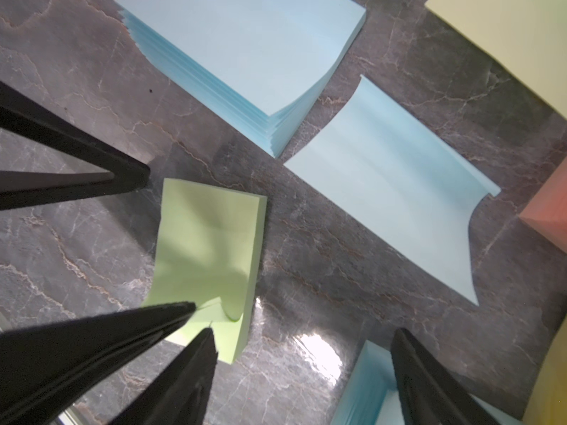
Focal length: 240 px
How far is the surface at (469, 14) from me, looking through this camera? Around 10.4 cm
Who is nearer to the camera, the surface at (41, 149) or the surface at (565, 216)? The surface at (565, 216)
what is distance of the surface at (524, 123) to the camera Around 10.2 cm
